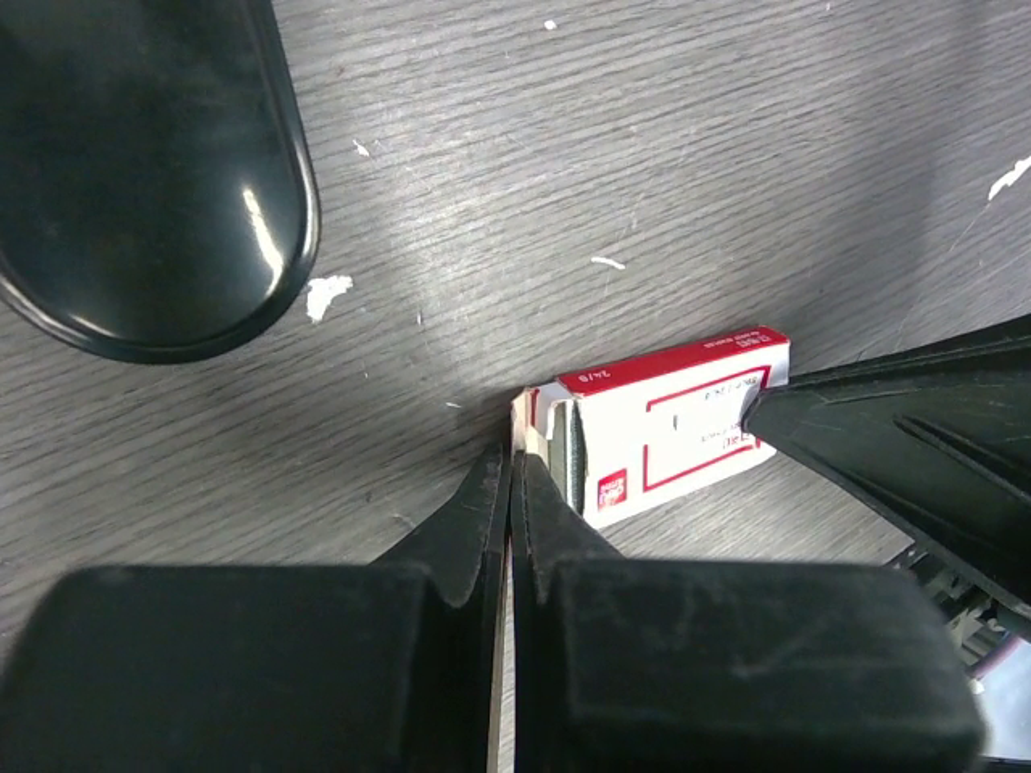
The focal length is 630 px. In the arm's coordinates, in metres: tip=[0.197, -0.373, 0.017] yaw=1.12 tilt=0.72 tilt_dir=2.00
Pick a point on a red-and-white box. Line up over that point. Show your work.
Red-and-white box: pixel (653, 417)
Where the gripper would land: (500, 456)
Error right in the picture ~ 0.036 m
Error up in the picture ~ 0.008 m
Picture right, in the arm's axes = (cos(yaw), sin(yaw)) = (cos(1.12), sin(1.12)) = (0.436, 0.900)
Picture up, in the arm's axes = (-sin(yaw), cos(yaw)) = (-0.900, 0.436)
Move = error right * picture right + error up * picture up = 0.036 * (0.436, 0.900) + 0.008 * (-0.900, 0.436) = (0.008, 0.036) m
Target = tip + move = (0.197, -0.373) + (0.008, 0.036) = (0.205, -0.337) m
Distance to move = sqrt(0.008**2 + 0.036**2) = 0.037 m
Lined up before moving (within 0.02 m)? 0.037 >= 0.02, so no
